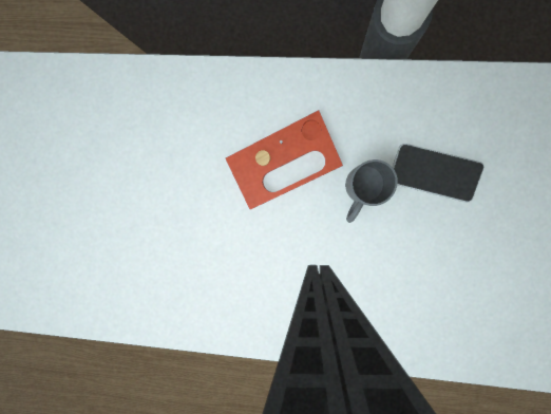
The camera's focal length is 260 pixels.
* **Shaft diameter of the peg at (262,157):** 0.025 metres
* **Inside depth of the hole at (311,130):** 0.007 metres
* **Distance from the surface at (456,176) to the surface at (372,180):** 0.139 metres
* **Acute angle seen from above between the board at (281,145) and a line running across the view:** 25°
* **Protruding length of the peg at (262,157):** 0.009 metres
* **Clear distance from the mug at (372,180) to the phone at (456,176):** 0.008 metres
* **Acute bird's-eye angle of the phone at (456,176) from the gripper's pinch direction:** 14°
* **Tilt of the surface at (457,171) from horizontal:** 0°
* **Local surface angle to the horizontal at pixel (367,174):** 0°
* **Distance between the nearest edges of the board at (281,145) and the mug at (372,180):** 0.017 metres
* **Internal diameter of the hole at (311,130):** 0.034 metres
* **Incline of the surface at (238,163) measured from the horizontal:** 0°
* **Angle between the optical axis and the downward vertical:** 10°
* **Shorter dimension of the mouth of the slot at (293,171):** 0.038 metres
